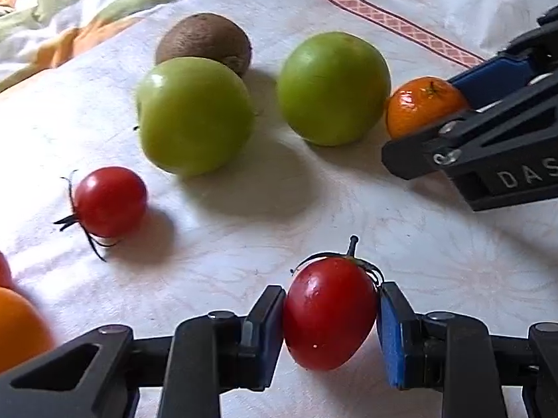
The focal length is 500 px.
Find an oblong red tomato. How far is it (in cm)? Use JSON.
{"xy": [328, 311], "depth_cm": 13.1}
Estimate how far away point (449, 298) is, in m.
0.180
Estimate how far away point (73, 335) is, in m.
0.173
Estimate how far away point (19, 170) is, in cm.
23.8
